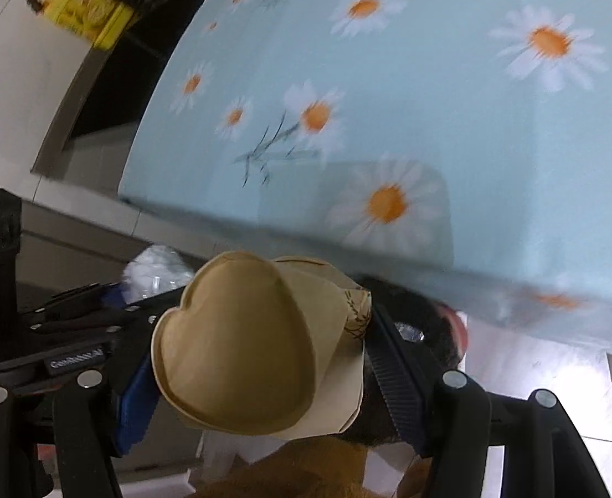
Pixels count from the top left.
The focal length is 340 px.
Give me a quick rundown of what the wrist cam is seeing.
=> A black gripper is holding a crumpled tan, paper-like object beside a light blue surface printed with white daisies. Below and around it are pale floor tiles and some dark clutter, with a bit of something yellow in the top left corner.
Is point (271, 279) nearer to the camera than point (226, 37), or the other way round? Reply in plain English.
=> Between point (226, 37) and point (271, 279), the one closer to the camera is point (271, 279).
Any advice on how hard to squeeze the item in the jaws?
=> Grip lightly, it looks easy to crush.
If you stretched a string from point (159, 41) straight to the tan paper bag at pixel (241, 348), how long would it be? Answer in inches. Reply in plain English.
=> The distance separating point (159, 41) and the tan paper bag at pixel (241, 348) is roughly 31.1 inches.
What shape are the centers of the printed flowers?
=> They're roughly round.
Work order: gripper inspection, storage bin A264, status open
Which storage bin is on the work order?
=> Bin A264
